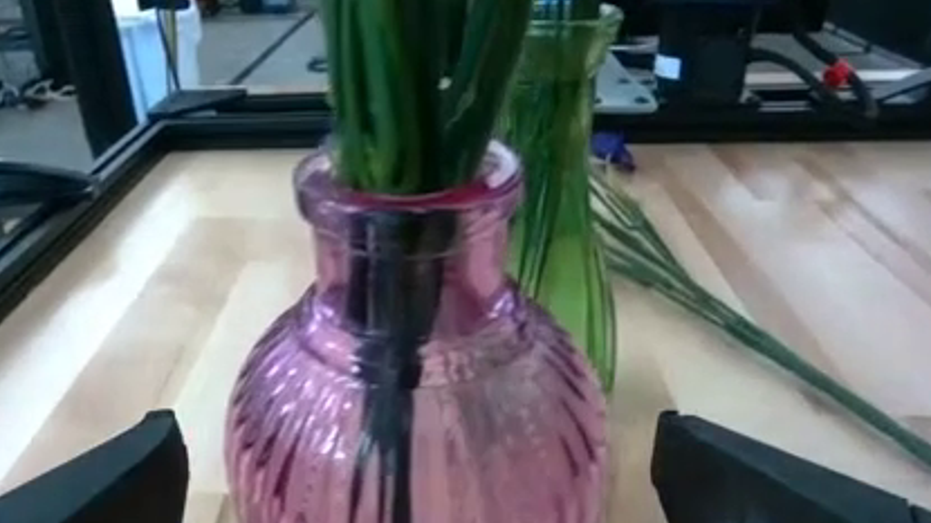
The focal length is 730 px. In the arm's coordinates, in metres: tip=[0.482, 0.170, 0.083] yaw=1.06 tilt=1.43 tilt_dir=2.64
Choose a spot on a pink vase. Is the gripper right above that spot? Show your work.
Pink vase: at (411, 470)
Spot straight below the gripper: (427, 442)
Offset right in the picture: about -0.003 m
Offset up in the picture: about -0.012 m
Picture right, in the arm's axes = (cos(yaw), sin(yaw)) = (cos(1.06), sin(1.06)) = (0.489, 0.872)
Picture up, in the arm's axes = (-sin(yaw), cos(yaw)) = (-0.872, 0.489)
Move = offset right * picture right + offset up * picture up = -0.003 * (0.489, 0.872) + (-0.012) * (-0.872, 0.489) = (0.009, -0.008) m
Target = tip + move = (0.482, 0.170) + (0.009, -0.008) = (0.491, 0.162) m
Length of the move = sqrt(0.009^2 + (-0.008)^2) = 0.012 m
Lined up (within 0.02 m)? 0.012 < 0.02, so yes
